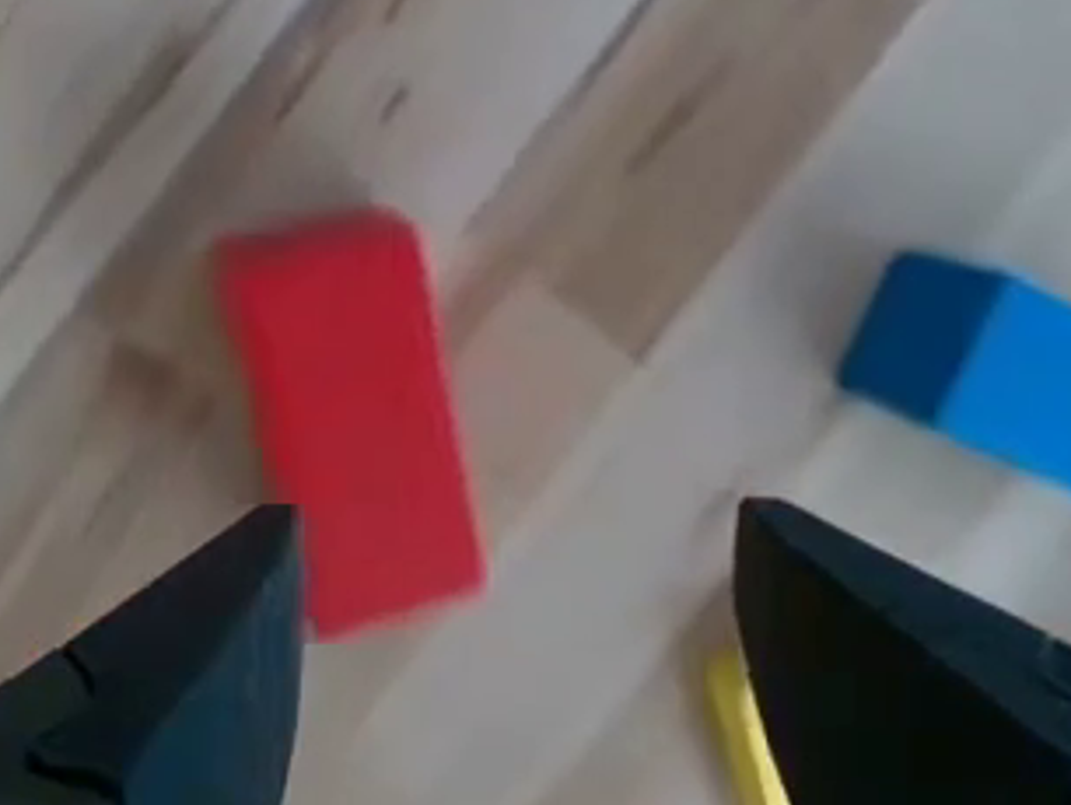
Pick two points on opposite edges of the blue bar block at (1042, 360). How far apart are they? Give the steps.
True size ≈ 2.8 cm
Endpoints: (999, 456), (1068, 306)
Apparent size = √((1068 − 999)² + (456 − 306)²) = 165 px
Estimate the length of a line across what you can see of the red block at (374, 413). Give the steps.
True size ≈ 2.8 cm
Endpoints: (259, 444), (445, 394)
Apparent size = √((445 − 259)² + (444 − 394)²) = 193 px
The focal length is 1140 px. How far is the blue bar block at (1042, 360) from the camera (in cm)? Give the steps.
Depth = focal length × true size ÷ apparent size = 1140 × 2.8 ÷ 165 = 19.3 cm
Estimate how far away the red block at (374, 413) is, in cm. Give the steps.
Depth = focal length × true size ÷ apparent size = 1140 × 2.8 ÷ 193 = 16.5 cm
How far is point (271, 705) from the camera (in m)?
0.089
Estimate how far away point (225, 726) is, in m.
0.077
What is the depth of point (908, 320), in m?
0.209
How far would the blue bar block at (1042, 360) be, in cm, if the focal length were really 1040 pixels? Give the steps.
Depth = focal length × true size ÷ apparent size = 1040 × 2.8 ÷ 165 = 17.6 cm
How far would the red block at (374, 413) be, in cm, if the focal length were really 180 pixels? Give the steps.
Depth = focal length × true size ÷ apparent size = 180 × 2.8 ÷ 193 = 2.6 cm
